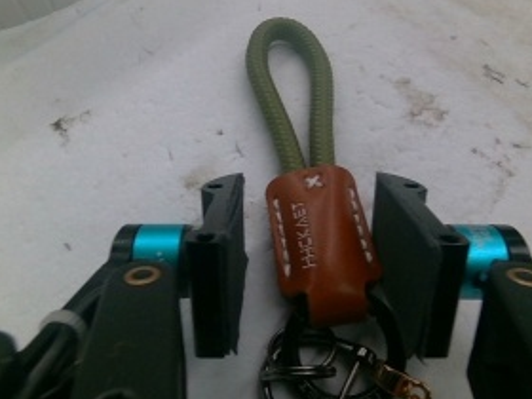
What's the tan leather charm near 327,263's width? [centimetres] Reply in plain English. I'd put it at 2.2 cm.
What's the camera's distance to the tan leather charm near 327,263? [centimetres] Reply in plain English. It's about 9.2 cm away.
From end to end, how long is the tan leather charm near 327,263? [centimetres] Reply in plain English. My estimate is 3.9 cm.
